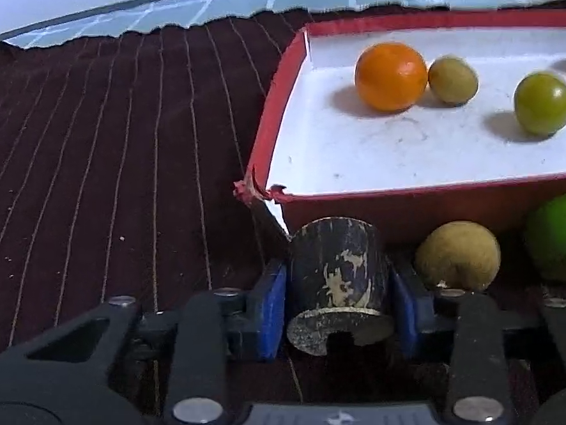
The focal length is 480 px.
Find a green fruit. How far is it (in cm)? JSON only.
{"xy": [544, 104], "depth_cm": 23.1}
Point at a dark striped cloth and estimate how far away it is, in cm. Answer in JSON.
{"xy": [56, 177], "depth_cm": 26.2}
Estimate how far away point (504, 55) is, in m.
0.33
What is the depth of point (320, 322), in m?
0.13
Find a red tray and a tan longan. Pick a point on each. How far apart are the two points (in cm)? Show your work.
Red tray: at (535, 192), depth ≈ 16.8 cm
Tan longan: at (457, 256), depth ≈ 16.0 cm
Difference across the image ≈ 3.9 cm
Depth difference = 16.8 − 16.0 = 0.8 cm
Distance = √(difference across the image² + depth difference²) = √(3.9² + 0.8²) = 4.0 cm
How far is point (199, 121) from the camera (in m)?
0.29
